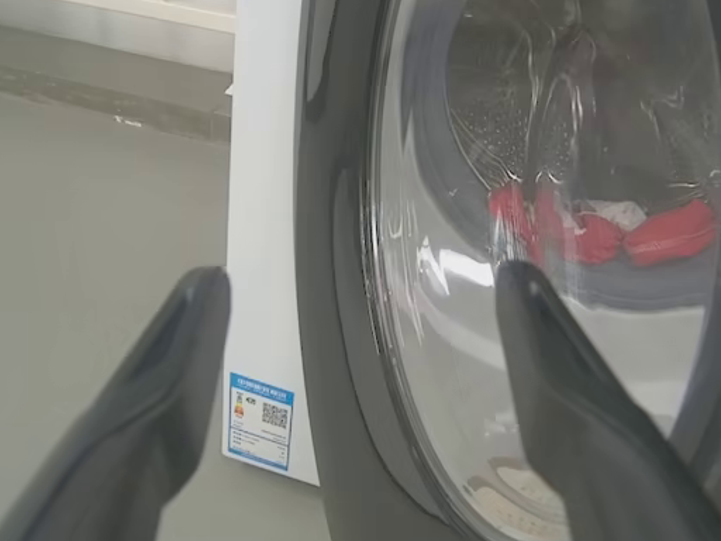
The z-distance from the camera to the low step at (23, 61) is 151 centimeters.
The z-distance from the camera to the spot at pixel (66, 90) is 150 centimeters.
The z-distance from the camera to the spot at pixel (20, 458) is 74 centimeters.
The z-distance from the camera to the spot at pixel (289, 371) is 66 centimeters.
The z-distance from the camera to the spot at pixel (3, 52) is 153 centimeters.
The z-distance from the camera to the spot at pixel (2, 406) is 80 centimeters.
